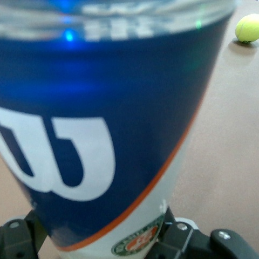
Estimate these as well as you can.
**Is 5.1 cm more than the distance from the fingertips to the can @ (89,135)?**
Nope.

